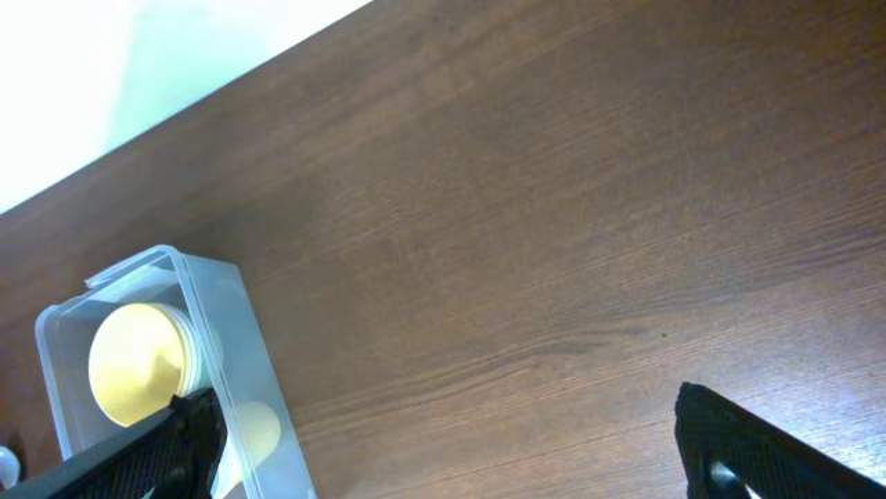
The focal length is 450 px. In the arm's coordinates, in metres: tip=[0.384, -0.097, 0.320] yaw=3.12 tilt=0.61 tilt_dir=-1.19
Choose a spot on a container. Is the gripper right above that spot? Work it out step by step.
Container: pixel (183, 270)
Where the gripper would land: (533, 330)
Gap right in the image ≈ -0.308 m
Gap up in the image ≈ 0.049 m
Image right, in the arm's axes = (cos(yaw), sin(yaw)) = (cos(3.12), sin(3.12)) = (-1.000, 0.022)
Image up, in the arm's axes = (-sin(yaw), cos(yaw)) = (-0.022, -1.000)
Move = gap right × image right + gap up × image up = -0.308 × (-1.000, 0.022) + 0.049 × (-0.022, -1.000) = (0.307, -0.056) m
Goal = tip + move = (0.384, -0.097) + (0.307, -0.056) = (0.691, -0.153) m
Distance to move = √(0.307² + (-0.056)²) = 0.312 m
Lined up (within 0.02 m)? 0.312 ≥ 0.02, so no
